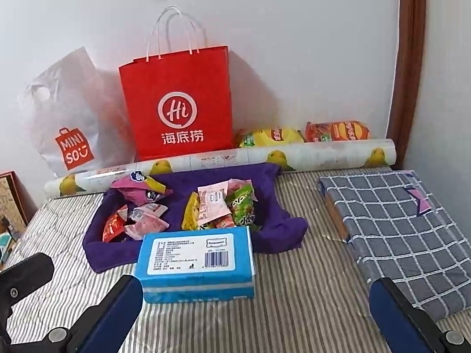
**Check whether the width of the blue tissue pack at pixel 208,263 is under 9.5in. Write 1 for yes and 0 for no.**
1

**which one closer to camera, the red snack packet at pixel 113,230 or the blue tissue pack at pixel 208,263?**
the blue tissue pack

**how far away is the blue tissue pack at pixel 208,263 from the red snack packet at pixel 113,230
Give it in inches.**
approximately 8.1in

